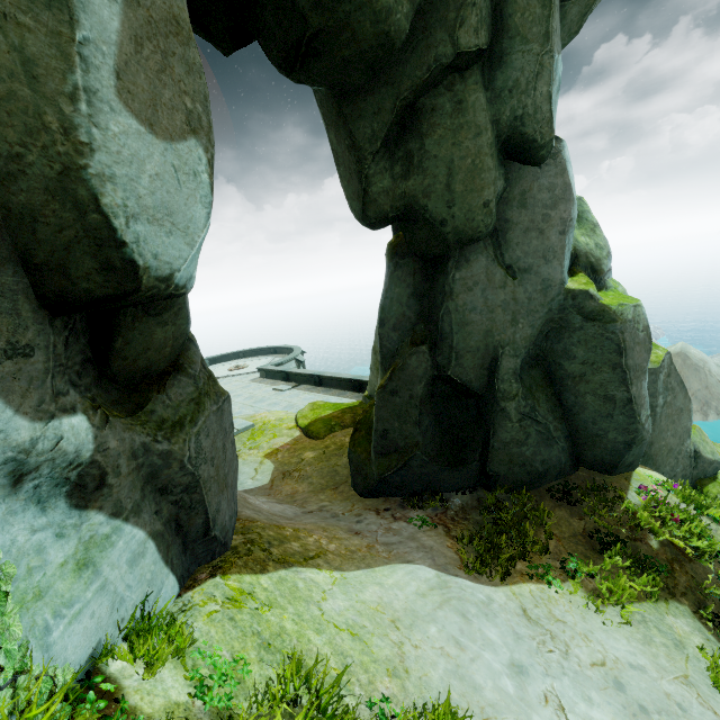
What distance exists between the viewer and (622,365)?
782 centimetres

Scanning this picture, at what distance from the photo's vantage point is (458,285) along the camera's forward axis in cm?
784

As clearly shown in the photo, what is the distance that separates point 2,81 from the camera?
7.10ft

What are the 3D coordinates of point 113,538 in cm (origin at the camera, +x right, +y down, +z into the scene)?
(-227, 164, 331)

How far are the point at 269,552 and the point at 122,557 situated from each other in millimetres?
2457

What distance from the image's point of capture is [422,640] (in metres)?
4.80

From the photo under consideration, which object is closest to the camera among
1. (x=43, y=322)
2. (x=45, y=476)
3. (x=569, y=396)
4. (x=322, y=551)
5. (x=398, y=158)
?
(x=43, y=322)

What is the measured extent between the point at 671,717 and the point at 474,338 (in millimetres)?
6399

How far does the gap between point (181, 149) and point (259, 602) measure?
4853 millimetres

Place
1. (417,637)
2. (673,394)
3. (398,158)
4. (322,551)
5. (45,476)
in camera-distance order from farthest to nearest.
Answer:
(673,394)
(398,158)
(322,551)
(417,637)
(45,476)

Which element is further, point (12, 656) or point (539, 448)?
point (539, 448)

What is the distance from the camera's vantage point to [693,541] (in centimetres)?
705

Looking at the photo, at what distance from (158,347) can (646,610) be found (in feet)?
29.8

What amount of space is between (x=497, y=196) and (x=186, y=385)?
6.84 m

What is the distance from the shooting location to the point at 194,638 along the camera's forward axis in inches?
139

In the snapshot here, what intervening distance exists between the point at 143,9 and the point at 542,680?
26.9ft

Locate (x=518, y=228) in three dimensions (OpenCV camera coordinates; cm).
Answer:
(343, -284, 781)

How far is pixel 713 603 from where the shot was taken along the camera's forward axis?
21.6 feet

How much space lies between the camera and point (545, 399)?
8562 mm

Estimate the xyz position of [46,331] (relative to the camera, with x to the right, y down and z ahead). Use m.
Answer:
(-2.39, -0.22, 2.75)

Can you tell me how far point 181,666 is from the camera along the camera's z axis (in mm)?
3256

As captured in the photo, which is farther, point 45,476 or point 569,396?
point 569,396

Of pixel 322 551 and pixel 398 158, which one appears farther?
pixel 398 158
